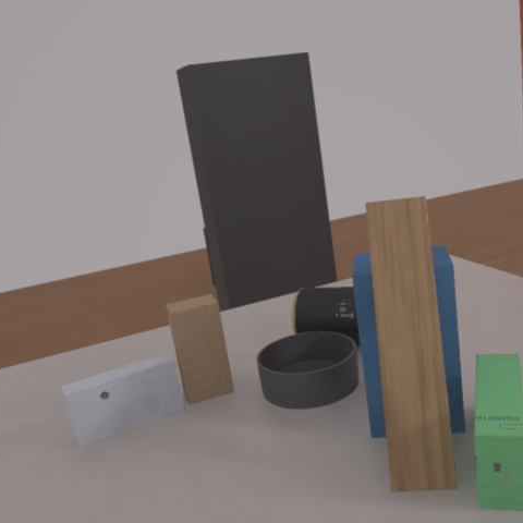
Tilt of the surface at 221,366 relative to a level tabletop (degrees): 90
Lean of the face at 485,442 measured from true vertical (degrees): 0
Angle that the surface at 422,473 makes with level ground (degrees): 64
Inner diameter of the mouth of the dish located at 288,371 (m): 0.093
